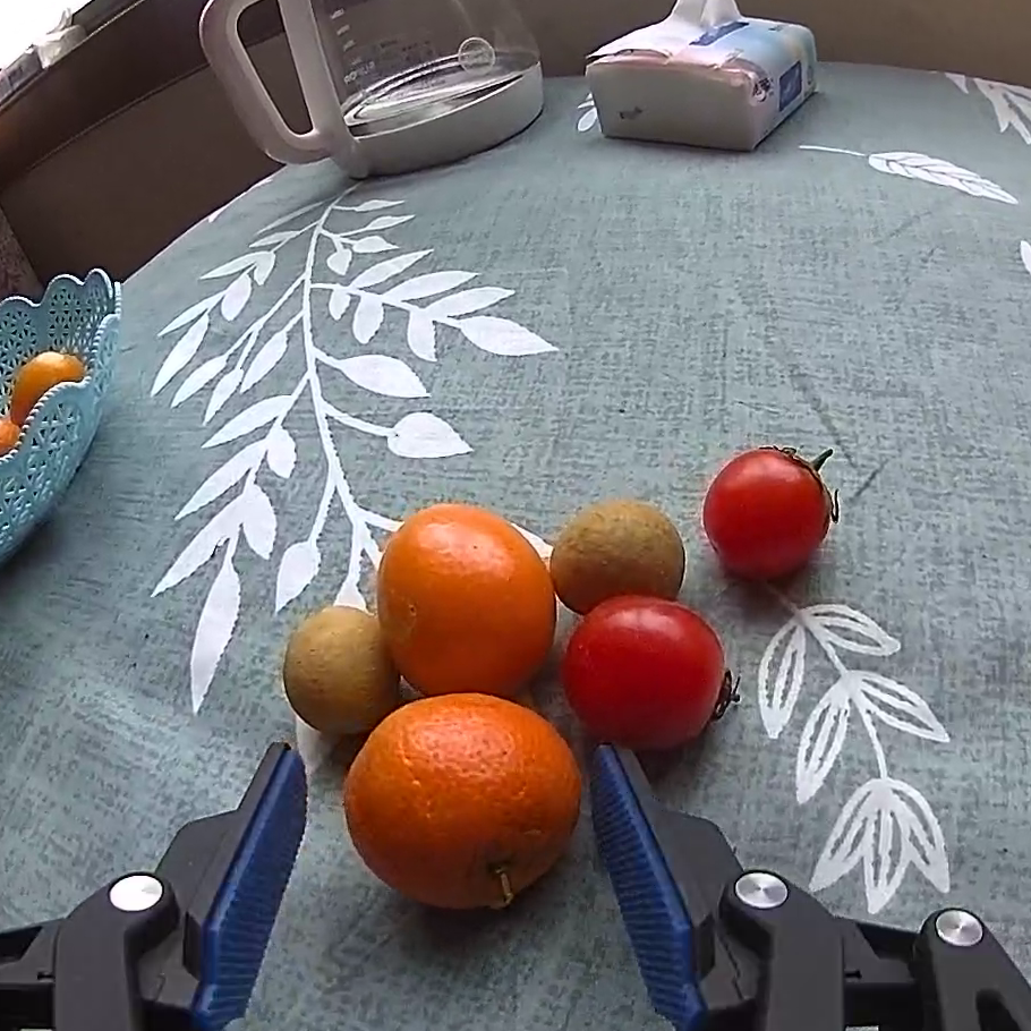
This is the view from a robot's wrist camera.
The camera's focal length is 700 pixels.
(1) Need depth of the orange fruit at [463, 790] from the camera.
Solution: That's 10.2 cm.
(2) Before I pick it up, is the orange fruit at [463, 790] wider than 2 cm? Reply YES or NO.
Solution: YES
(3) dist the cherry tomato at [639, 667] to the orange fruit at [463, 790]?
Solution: Around 3.8 cm, point to point.
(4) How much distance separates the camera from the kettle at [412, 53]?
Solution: 33.9 cm.
